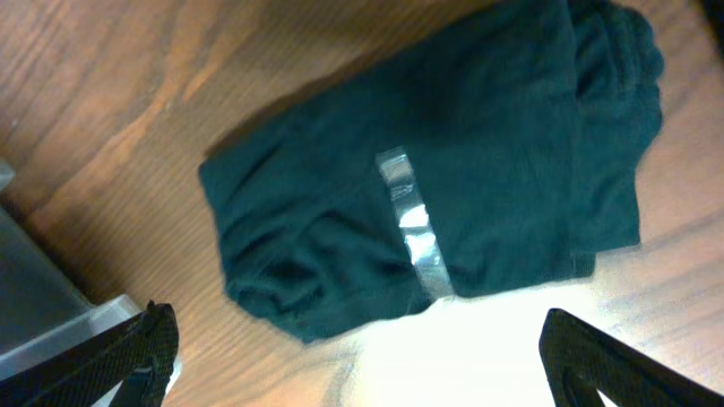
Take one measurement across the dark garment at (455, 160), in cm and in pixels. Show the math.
Actual span ≈ 20.2 cm
Edges: (215, 217), (660, 112)
Apparent span = √((660 − 215)² + (217 − 112)²) = 457 px
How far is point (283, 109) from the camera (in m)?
0.196
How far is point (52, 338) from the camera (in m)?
0.199
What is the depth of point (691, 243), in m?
0.182
